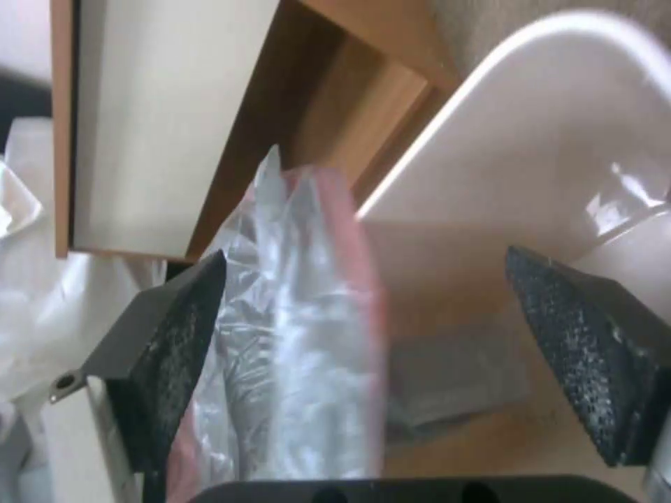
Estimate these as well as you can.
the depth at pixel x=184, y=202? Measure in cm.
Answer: 47.0 cm.
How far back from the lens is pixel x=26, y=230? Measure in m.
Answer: 0.516 m.
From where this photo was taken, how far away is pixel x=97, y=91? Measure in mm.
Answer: 330 mm.
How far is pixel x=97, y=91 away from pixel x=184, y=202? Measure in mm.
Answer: 157 mm.
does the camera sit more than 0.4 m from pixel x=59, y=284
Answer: Yep.
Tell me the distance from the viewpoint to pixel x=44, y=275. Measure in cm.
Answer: 51.1 cm.
